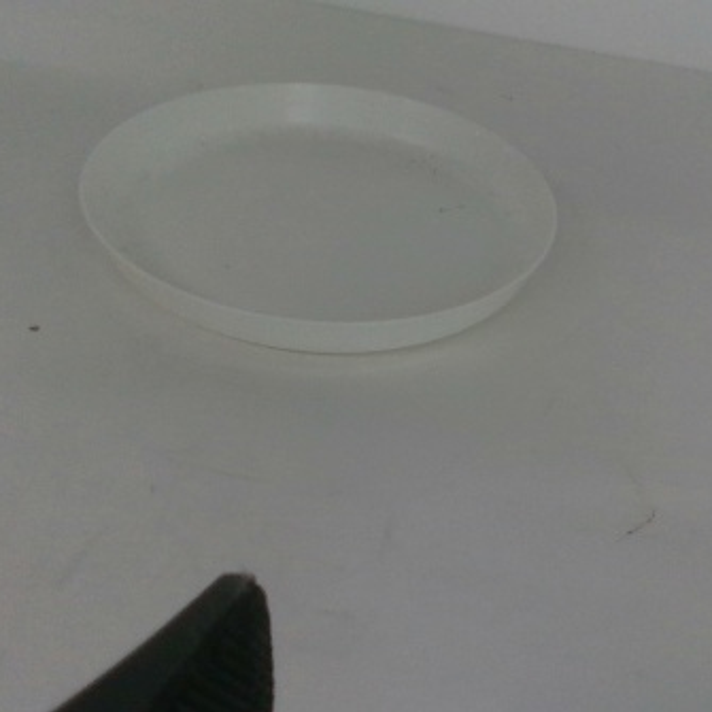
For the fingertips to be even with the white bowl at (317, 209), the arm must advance 12.1 inches.
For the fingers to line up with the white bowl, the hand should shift 2.7 inches left.
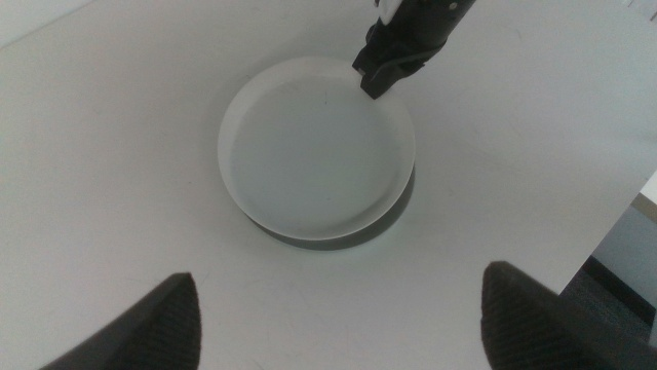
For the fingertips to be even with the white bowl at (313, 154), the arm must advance 14.9 inches.
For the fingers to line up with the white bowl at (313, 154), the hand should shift 0.8 inches left.
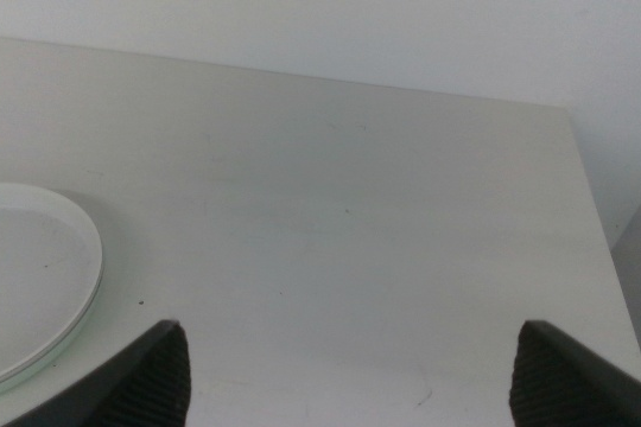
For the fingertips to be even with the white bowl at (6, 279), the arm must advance 10.2 inches.
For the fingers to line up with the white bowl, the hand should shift 9.7 inches left.
